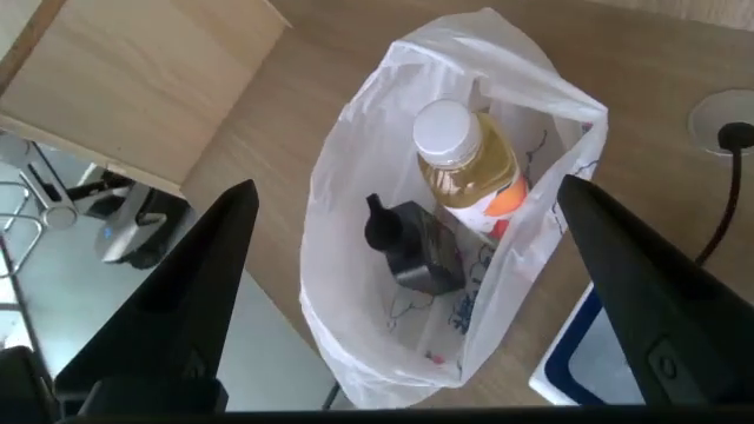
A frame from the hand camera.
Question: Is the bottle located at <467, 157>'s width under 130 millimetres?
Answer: Yes

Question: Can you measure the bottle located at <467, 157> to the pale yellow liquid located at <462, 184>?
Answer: Approx. 24 millimetres

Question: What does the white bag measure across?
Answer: Approx. 246 millimetres

